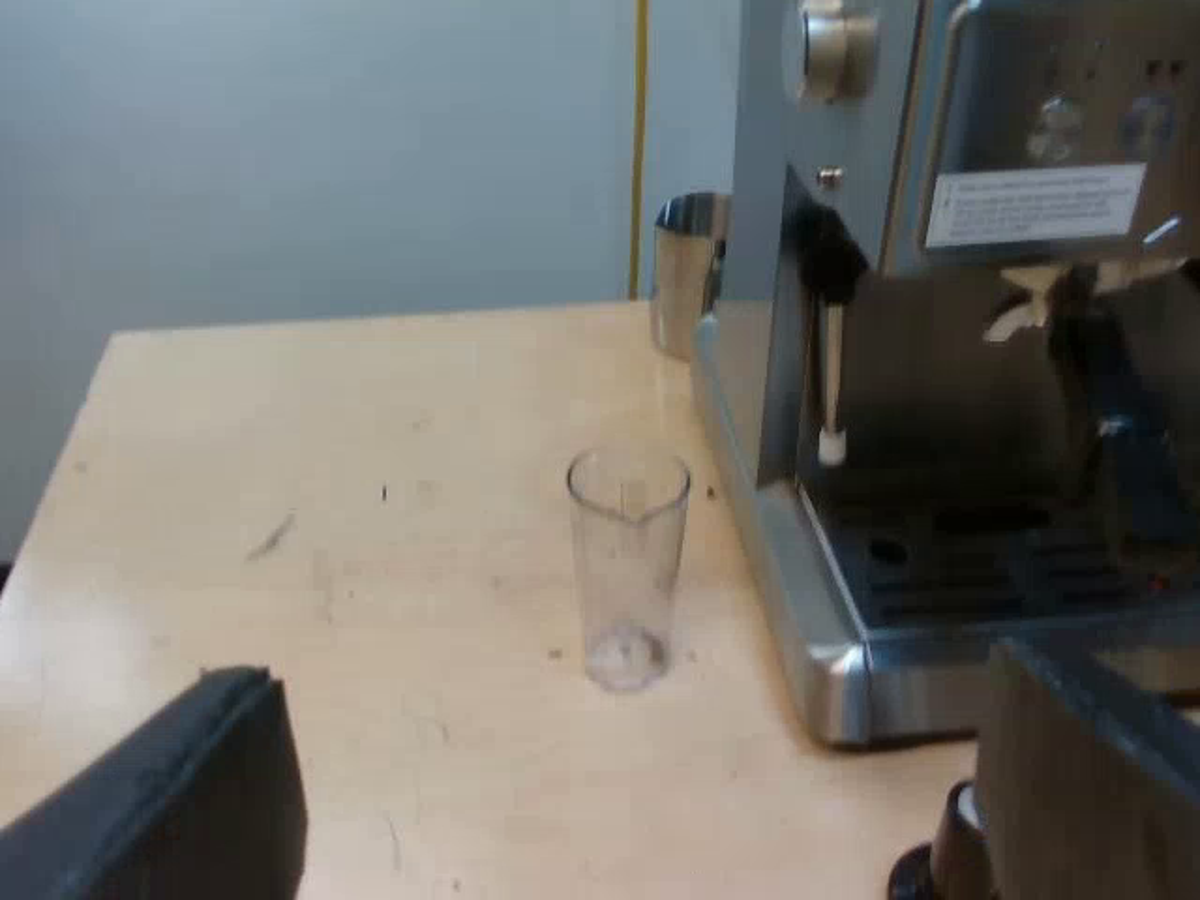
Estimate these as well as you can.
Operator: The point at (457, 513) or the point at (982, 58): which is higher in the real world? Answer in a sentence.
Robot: The point at (982, 58) is higher.
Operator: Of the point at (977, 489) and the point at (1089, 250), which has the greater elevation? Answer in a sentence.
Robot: It's the point at (1089, 250).
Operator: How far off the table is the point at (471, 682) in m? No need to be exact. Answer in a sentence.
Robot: It's 0.00 m up.
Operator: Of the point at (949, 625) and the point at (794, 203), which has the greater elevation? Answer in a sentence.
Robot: The point at (794, 203) is higher.
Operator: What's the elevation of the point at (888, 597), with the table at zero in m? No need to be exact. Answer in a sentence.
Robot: It's 0.06 m up.
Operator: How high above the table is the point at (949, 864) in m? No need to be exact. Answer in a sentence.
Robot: Its height is 0.05 m.
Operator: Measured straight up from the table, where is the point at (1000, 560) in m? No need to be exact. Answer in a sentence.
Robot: Its height is 0.06 m.
